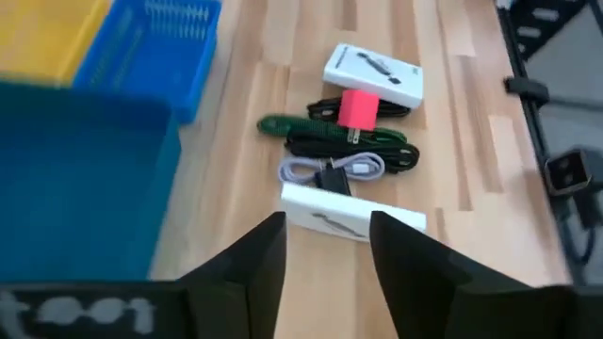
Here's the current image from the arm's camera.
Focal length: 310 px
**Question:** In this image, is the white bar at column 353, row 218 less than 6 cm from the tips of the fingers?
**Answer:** no

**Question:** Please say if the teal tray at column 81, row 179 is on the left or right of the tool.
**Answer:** left

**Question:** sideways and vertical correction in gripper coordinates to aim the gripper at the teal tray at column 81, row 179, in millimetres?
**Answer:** Move 235 mm to the left and 55 mm down.

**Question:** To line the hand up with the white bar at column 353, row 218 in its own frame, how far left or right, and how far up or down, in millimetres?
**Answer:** In the gripper's own frame, pointing the fingers straight at the white bar at column 353, row 218 calls for a shift of 29 mm to the right and 62 mm down.

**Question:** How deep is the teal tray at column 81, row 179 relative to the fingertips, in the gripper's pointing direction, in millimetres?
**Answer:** Estimated 187 mm.

